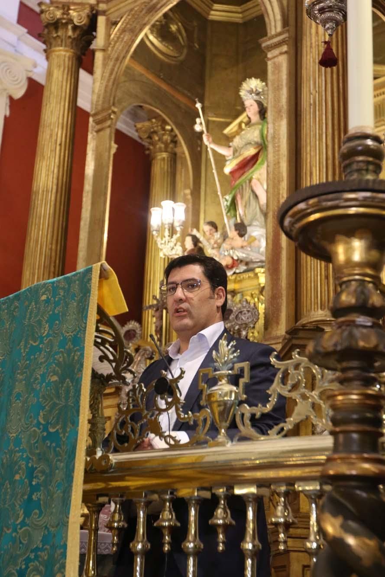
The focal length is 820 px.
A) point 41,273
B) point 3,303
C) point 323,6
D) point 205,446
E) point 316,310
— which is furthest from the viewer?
point 41,273

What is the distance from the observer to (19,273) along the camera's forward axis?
21.2 feet

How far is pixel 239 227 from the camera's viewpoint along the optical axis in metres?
4.87

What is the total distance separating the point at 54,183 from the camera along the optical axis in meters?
5.28

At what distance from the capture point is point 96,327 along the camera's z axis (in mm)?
2006

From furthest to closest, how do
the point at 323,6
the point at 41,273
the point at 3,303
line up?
the point at 41,273 > the point at 323,6 > the point at 3,303

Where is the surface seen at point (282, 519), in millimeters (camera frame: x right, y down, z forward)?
(162, 414, 1470)

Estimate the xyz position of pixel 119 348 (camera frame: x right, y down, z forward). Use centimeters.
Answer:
(-18, 14, 198)

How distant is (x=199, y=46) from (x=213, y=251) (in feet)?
5.95

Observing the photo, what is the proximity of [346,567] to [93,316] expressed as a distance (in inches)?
38.5

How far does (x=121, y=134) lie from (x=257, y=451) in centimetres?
599

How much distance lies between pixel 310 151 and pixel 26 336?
7.45 feet

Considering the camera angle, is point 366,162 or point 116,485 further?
point 116,485

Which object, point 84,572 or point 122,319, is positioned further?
point 122,319

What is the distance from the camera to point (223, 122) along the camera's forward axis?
5715 mm

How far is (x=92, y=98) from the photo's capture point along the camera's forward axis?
17.3 ft

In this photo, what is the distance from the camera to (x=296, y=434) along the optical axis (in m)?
3.33

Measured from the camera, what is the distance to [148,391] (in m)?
1.82

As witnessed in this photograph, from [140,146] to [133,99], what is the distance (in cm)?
195

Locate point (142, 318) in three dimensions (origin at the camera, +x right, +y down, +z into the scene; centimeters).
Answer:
(-36, 22, 592)

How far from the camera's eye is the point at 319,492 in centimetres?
145

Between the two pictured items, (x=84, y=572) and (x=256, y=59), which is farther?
(x=256, y=59)

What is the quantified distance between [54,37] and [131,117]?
66.9 inches
